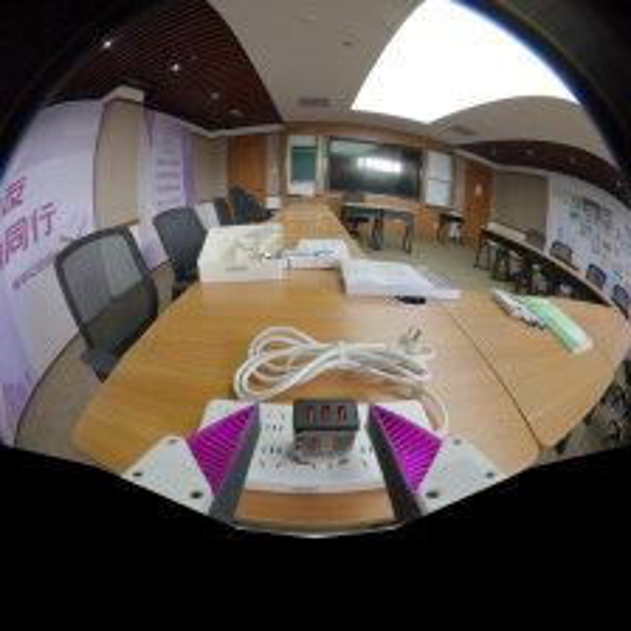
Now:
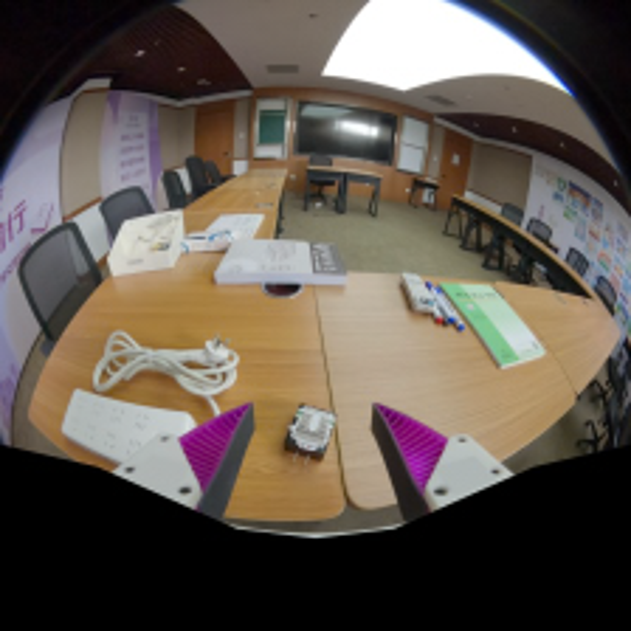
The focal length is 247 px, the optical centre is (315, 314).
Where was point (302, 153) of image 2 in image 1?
[334, 190]
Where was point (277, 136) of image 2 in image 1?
[309, 173]
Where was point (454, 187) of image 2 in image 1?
[479, 219]
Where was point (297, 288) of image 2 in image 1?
[423, 300]
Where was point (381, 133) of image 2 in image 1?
[407, 169]
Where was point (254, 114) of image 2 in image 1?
[286, 149]
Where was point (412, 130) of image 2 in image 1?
[436, 164]
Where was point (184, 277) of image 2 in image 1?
[303, 287]
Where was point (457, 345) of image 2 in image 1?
[544, 339]
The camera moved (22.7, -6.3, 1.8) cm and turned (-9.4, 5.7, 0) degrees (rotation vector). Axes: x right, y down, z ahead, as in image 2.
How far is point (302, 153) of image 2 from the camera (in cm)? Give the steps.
Match in image 1: (334, 190)
Lens distortion: too large to triangulate
Depth by eye ≈ 453.0 cm
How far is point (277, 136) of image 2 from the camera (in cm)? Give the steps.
Match in image 1: (309, 173)
Lens distortion: too large to triangulate
Depth by eye ≈ 425.1 cm
